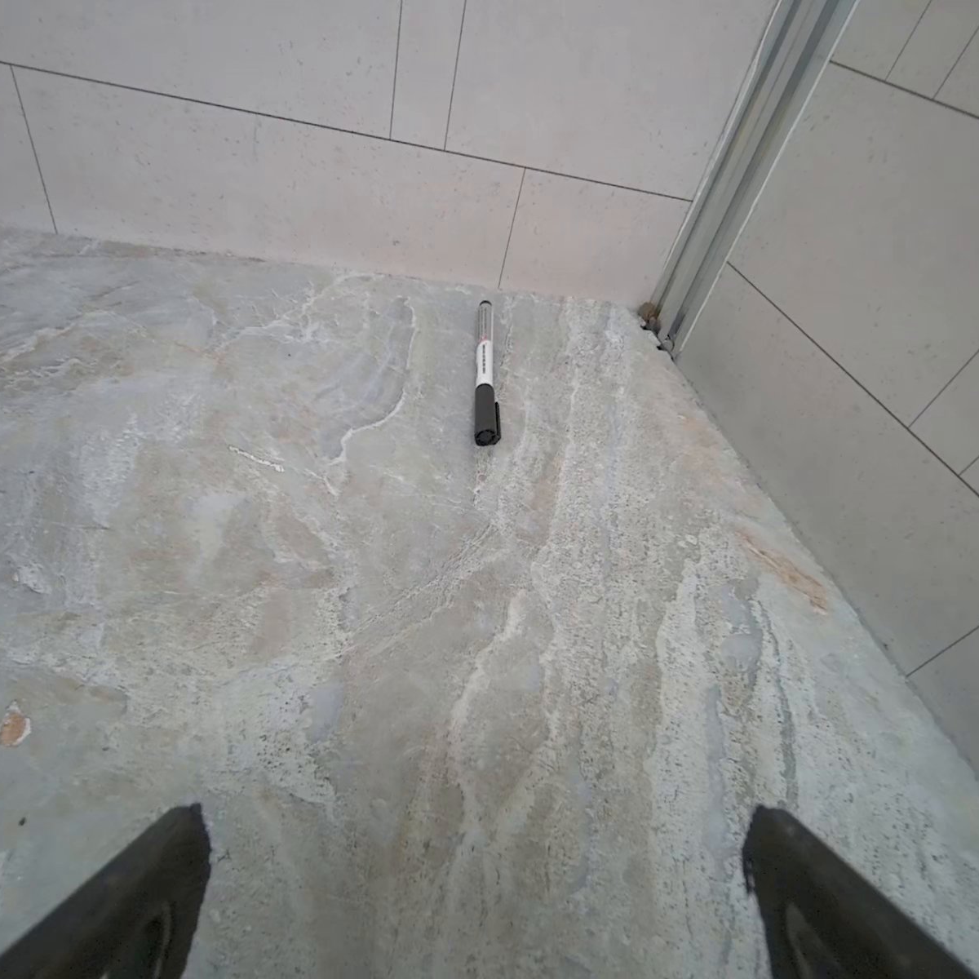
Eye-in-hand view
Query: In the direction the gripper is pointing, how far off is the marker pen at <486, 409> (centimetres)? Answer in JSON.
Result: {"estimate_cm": 22.2}
